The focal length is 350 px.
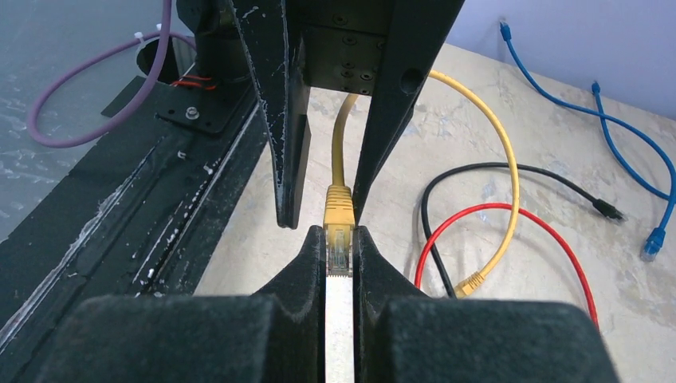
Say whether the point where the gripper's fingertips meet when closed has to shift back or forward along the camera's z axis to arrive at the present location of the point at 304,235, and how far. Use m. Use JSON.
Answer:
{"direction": "forward", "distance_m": 0.177}

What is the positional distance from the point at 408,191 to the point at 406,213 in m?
0.029

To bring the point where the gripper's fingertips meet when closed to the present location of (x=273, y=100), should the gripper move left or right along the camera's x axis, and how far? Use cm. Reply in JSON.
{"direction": "left", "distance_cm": 2.6}

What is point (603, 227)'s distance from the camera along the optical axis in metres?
0.410

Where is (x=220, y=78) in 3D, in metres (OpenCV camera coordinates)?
(-0.139, -0.132, 0.387)

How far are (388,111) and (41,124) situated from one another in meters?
0.360

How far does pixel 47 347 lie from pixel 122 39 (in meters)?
0.343

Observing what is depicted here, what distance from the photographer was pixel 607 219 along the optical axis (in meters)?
0.419

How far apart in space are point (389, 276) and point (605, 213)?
435mm

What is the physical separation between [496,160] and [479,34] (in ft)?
0.907

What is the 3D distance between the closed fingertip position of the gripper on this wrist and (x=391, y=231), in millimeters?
205

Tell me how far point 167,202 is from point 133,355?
0.315 meters

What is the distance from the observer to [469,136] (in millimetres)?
450

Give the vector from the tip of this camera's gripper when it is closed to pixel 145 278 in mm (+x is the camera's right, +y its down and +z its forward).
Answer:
(-156, 39, 125)

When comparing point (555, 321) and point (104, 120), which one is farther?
point (104, 120)

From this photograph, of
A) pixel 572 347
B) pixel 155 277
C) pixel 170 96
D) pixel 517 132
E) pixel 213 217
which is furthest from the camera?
pixel 517 132

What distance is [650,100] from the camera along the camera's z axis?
602 millimetres

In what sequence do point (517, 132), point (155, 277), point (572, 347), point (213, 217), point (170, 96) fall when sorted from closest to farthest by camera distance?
point (572, 347) < point (155, 277) < point (213, 217) < point (170, 96) < point (517, 132)

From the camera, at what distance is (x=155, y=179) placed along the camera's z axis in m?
0.321

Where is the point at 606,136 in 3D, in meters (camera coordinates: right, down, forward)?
(0.383, -0.087, 0.501)

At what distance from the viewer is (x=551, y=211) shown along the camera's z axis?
40.7 cm

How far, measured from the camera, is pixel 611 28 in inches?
20.93

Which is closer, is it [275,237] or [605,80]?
[275,237]

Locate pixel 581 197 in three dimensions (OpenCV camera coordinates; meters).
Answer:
(0.298, 0.001, 0.432)

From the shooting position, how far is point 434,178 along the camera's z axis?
398 millimetres

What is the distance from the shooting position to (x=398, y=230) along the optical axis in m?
0.349
